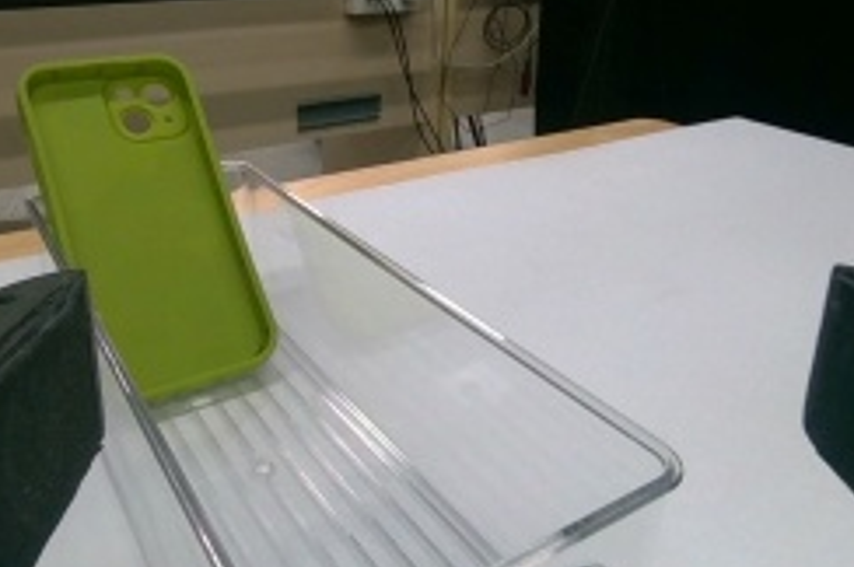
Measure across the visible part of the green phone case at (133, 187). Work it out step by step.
Real span ≈ 15.0 cm
Edge pixels: (91, 60), (198, 382)
Span in the image = √((198 − 91)² + (382 − 60)²) = 339 px
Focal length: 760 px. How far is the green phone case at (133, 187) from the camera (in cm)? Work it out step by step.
Distance from the camera = focal length × real span ÷ span in the image = 760 × 15.0 ÷ 339 = 33.6 cm
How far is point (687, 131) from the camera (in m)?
0.684
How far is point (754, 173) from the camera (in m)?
0.577
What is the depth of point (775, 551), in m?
0.238
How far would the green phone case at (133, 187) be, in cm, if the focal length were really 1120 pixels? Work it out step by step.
Distance from the camera = focal length × real span ÷ span in the image = 1120 × 15.0 ÷ 339 = 49.6 cm
